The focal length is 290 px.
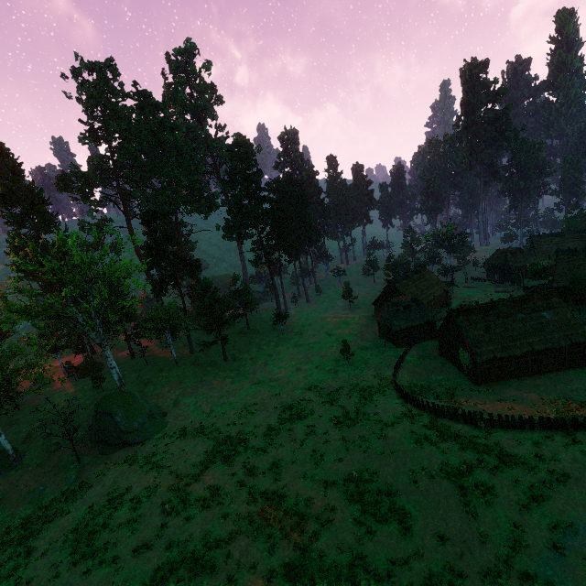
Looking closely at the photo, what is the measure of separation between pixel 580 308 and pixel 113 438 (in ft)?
211

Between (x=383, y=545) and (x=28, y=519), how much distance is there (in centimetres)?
2953

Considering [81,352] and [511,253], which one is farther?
[511,253]

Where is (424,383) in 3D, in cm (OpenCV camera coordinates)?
(1584, 1087, 3531)

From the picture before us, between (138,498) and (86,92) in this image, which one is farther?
(86,92)

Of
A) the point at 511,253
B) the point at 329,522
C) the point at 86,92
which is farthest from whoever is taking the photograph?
the point at 511,253

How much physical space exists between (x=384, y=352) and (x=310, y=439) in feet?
62.4

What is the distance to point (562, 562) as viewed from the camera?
14.5m

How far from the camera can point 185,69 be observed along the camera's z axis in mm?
66062

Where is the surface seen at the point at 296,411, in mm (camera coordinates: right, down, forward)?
(364, 13456, 33250)

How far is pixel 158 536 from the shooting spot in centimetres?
2077

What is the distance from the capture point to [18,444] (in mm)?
34500

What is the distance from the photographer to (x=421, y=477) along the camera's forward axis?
20578mm

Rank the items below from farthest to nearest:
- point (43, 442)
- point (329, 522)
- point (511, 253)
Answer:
point (511, 253)
point (43, 442)
point (329, 522)

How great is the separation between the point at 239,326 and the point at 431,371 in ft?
119

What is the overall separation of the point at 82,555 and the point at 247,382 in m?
23.8

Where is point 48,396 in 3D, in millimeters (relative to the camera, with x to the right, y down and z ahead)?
(-37042, 15579, 44312)

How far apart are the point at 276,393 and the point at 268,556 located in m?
19.8

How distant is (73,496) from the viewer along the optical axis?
2617cm

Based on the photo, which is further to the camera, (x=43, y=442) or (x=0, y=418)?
(x=0, y=418)

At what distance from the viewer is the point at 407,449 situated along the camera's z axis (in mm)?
22953

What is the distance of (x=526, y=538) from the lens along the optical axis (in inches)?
613

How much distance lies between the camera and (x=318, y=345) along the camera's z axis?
49.3m
